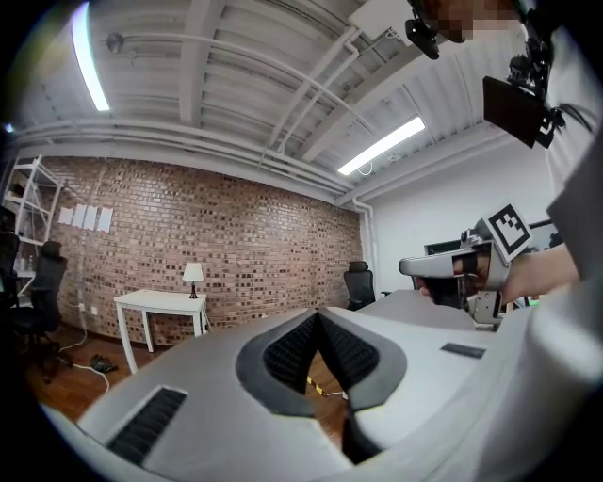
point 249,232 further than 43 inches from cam Yes.
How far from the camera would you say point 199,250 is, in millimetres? Roughly 1392 millimetres.
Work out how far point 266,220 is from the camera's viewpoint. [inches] Roughly 75.9 inches from the viewpoint.
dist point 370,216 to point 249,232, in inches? Roughly 85.9 inches in a straight line.
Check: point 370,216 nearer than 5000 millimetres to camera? Yes.
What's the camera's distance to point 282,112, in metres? 1.344 metres from the camera.
